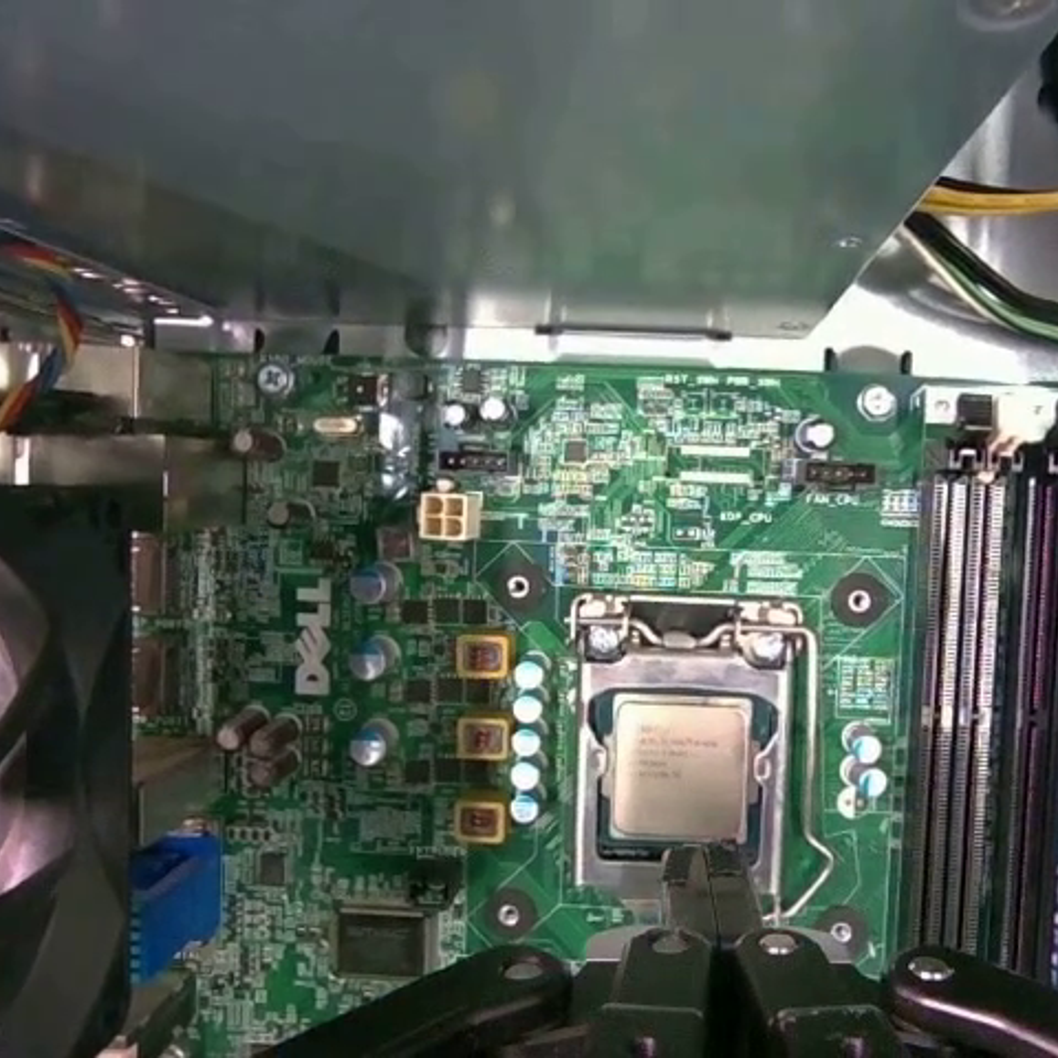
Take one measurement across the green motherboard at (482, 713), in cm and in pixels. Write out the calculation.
Physical size ~ 17.0 cm
Endpoints: (161, 702), (910, 728)
Apparent size = sqrt((910 - 161)**2 + (728 - 702)**2) = 749 px
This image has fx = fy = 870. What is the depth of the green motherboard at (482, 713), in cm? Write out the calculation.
Depth = focal length * physical size / apparent size = 870 * 17.0 / 749 = 19.7 cm
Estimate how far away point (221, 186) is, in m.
0.110
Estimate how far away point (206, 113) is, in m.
0.088
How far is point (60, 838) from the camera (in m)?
0.141
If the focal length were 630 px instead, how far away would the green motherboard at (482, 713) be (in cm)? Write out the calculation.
Depth = focal length * physical size / apparent size = 630 * 17.0 / 749 = 14.3 cm
